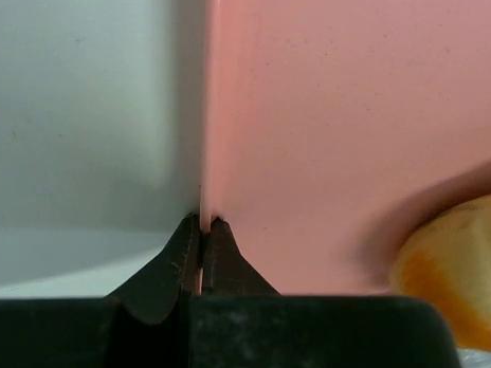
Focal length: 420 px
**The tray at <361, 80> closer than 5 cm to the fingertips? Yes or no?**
no

